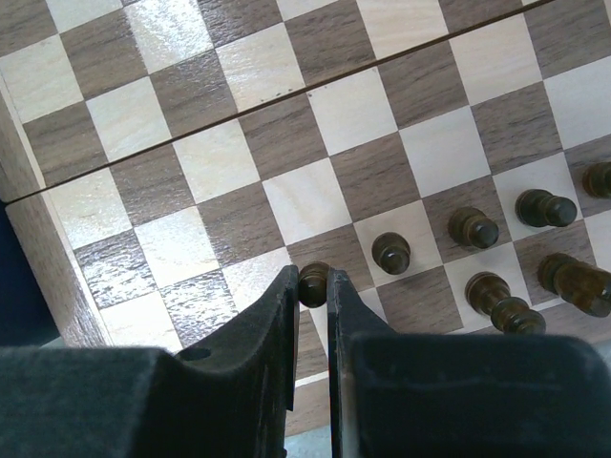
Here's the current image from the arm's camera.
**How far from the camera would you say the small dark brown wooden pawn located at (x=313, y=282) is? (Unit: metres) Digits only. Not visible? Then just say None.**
0.134

